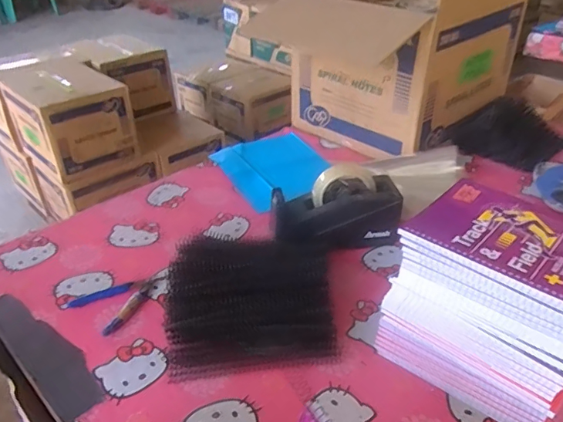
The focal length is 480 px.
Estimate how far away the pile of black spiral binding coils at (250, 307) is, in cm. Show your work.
Opposite edges: (164, 308), (333, 308)
True size ≈ 22.4 cm
Size in the image = 333 - 164 = 169 px
Depth = focal length × true size / size in the image = 480 × 22.4 / 169 = 63.6 cm
